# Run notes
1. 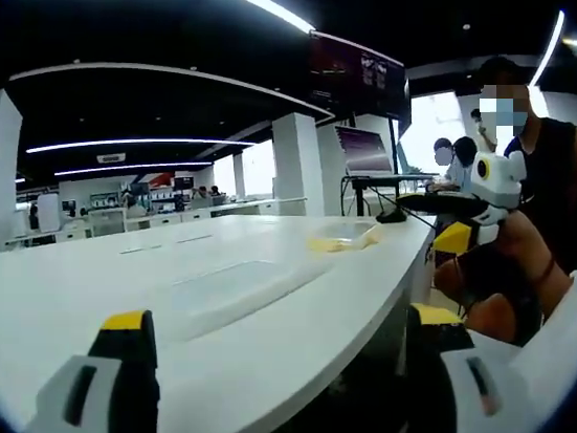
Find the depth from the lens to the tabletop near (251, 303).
8.6 inches

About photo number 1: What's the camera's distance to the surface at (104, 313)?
6.6 inches

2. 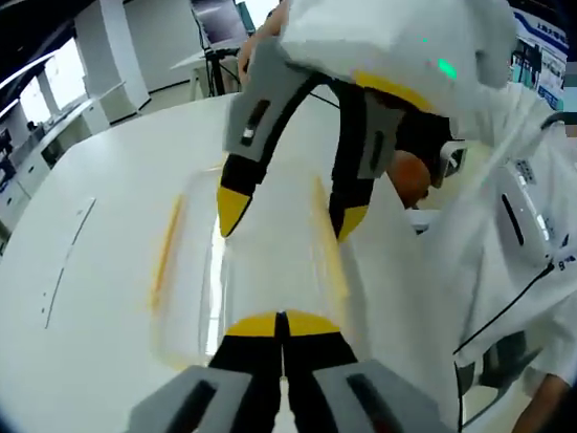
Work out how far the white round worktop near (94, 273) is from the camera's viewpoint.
9.2 inches

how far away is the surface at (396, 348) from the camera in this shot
6.5 inches

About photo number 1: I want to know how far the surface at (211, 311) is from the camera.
8.0 inches

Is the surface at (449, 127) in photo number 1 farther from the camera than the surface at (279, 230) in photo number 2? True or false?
true

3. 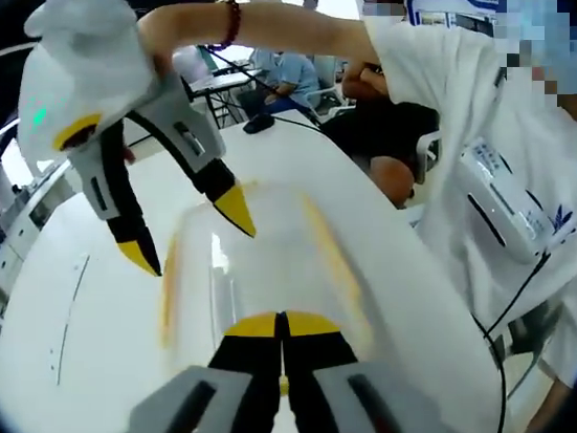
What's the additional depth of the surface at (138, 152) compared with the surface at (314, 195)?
121.7 inches

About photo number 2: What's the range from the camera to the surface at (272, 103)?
3.9 inches

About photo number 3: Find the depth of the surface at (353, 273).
8.9 inches

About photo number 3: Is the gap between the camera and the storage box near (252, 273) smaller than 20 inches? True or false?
true

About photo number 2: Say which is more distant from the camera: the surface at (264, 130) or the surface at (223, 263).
the surface at (223, 263)

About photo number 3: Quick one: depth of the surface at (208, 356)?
7.1 inches

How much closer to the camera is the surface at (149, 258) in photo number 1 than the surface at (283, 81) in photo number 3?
41.8 inches

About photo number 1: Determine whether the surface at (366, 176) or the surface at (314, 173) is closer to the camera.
the surface at (366, 176)

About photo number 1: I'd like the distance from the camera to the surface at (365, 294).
8.3 inches

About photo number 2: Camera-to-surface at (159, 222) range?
11.4 inches

